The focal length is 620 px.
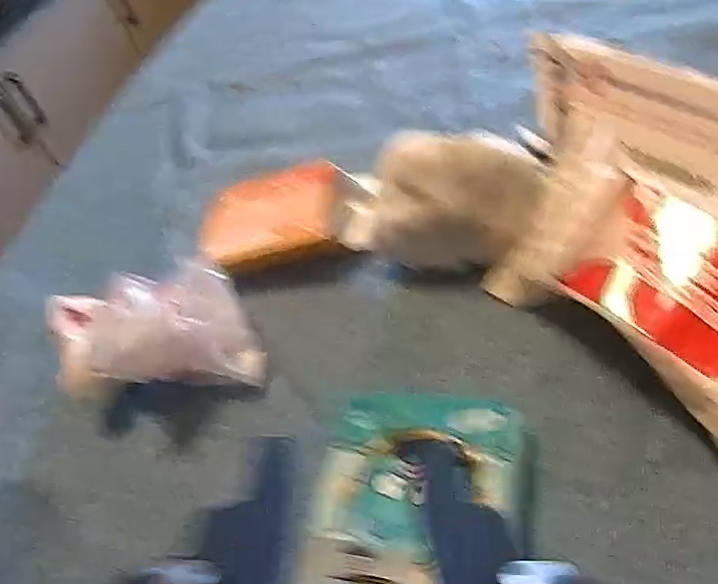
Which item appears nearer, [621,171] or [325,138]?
[621,171]

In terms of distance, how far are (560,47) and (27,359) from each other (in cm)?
29.4

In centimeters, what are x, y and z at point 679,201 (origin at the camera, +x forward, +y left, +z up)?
(16.1, -9.3, 2.6)

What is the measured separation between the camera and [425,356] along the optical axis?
0.211 m

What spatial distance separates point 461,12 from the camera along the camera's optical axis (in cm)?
37.5

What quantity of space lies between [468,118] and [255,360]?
15.9 centimetres

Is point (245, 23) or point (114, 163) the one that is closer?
point (114, 163)

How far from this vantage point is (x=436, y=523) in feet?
0.315

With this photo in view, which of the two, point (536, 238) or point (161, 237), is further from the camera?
point (161, 237)

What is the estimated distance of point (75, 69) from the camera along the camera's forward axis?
3.683 ft

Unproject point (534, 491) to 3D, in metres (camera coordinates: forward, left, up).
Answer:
(0.167, -0.051, -0.057)

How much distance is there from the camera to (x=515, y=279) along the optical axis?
0.205 metres

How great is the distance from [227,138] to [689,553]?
0.324 m

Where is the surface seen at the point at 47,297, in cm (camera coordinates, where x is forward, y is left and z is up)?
(31.6, 17.5, -0.3)

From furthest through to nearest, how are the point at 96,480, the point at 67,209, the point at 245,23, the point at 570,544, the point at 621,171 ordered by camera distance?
the point at 245,23
the point at 67,209
the point at 96,480
the point at 621,171
the point at 570,544

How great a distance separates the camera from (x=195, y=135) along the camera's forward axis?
37.9 cm

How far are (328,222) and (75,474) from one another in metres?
0.147

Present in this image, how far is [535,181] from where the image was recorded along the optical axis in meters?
0.206

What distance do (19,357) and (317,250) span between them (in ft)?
0.572

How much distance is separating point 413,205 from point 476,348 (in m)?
0.053

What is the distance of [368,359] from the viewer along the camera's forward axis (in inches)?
8.60

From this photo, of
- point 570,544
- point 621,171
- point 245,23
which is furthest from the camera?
point 245,23

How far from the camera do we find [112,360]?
0.204m
